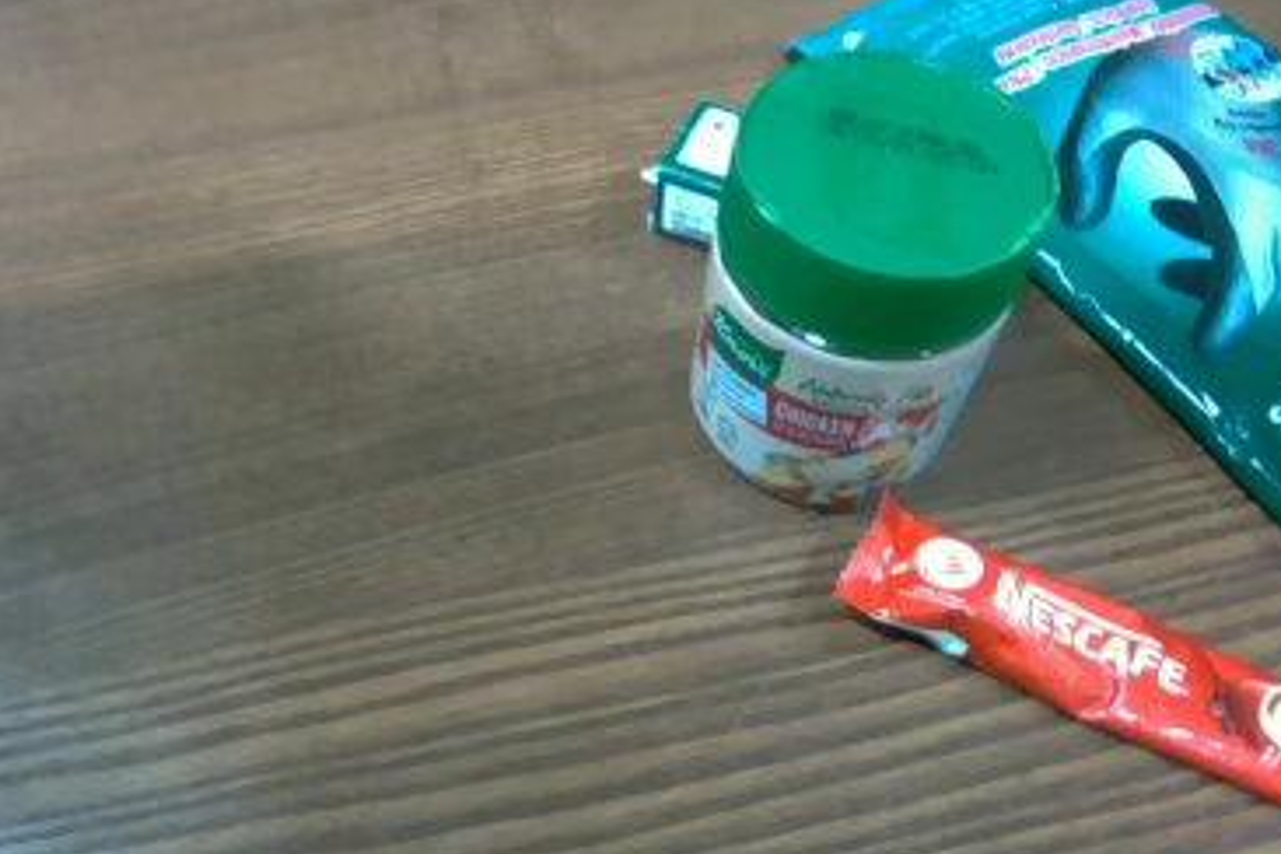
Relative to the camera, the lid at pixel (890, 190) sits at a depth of 22 centimetres.
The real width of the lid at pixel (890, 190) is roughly 6 centimetres.
